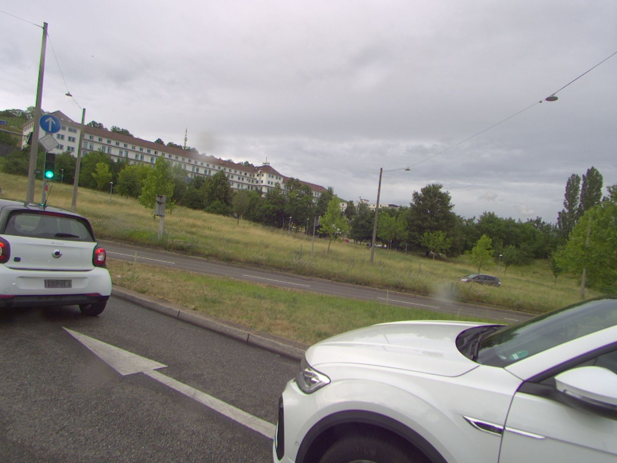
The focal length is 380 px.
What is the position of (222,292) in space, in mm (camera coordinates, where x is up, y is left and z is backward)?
(-1438, 2083, -9302)

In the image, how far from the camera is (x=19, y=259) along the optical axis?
4.75 meters

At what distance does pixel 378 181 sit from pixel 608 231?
22.1 m

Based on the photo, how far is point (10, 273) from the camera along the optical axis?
15.4 feet

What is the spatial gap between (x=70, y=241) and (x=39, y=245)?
13.5 inches

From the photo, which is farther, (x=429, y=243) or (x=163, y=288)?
(x=429, y=243)

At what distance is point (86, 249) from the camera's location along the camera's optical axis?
5.44 m

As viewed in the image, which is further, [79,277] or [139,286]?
[139,286]

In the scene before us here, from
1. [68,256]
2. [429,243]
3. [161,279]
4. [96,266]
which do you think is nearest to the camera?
[68,256]

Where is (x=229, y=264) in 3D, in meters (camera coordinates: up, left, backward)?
(-1.67, 4.17, -20.29)

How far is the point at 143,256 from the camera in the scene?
18.1 metres

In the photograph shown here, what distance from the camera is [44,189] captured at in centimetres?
6239

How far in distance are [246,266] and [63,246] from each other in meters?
15.4

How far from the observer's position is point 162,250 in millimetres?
20713

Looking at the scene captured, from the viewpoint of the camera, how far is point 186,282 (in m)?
10.7

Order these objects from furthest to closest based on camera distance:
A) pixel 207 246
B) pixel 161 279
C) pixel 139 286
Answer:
pixel 207 246, pixel 161 279, pixel 139 286

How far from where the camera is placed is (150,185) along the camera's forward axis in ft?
145

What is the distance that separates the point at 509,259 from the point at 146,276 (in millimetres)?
71445

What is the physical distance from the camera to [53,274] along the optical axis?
16.5 ft

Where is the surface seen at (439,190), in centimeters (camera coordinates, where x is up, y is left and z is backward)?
(785, -2602, -7528)

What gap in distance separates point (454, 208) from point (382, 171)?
39.6 m

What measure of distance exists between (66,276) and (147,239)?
672 inches

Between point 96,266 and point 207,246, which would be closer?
point 96,266
